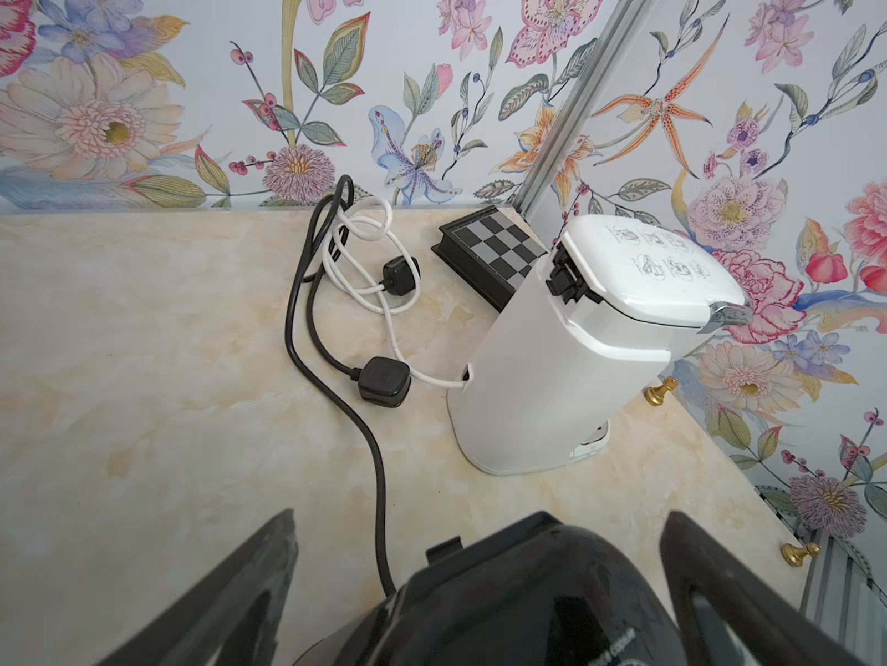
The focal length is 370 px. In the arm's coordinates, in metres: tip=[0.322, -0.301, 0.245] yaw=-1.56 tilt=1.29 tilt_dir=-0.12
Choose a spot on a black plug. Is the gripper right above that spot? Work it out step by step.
Black plug: pixel (385, 380)
Going straight down, the gripper lands at: (332, 652)
Gap right in the picture ≈ -0.008 m (measured parallel to the ground, though from here the point appears right of the landing spot)
Gap up in the picture ≈ 0.181 m
Picture right, in the arm's axes = (cos(yaw), sin(yaw)) = (cos(-1.56), sin(-1.56)) = (0.011, -1.000)
Picture up, in the arm's axes = (-sin(yaw), cos(yaw)) = (1.000, 0.011)
Move = gap right × picture right + gap up × picture up = -0.008 × (0.011, -1.000) + 0.181 × (1.000, 0.011) = (0.181, 0.010) m
New position = tip + move = (0.322, -0.301) + (0.181, 0.010) = (0.503, -0.291) m
Distance to move = √(0.181² + 0.010²) = 0.181 m
Lined up (within 0.02 m)? 0.181 ≥ 0.02, so no
